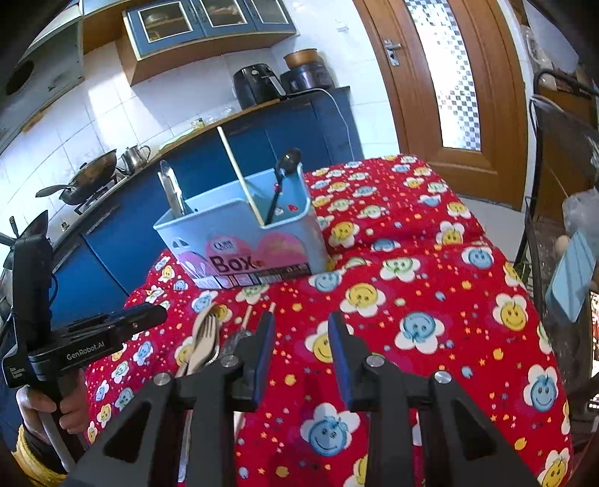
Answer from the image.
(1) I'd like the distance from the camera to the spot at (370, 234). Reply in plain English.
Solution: It's 10.8 in away.
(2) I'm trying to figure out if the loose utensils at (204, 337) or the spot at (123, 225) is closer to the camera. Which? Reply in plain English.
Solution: The loose utensils at (204, 337).
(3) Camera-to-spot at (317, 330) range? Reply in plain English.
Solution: Looks like 7.6 in.
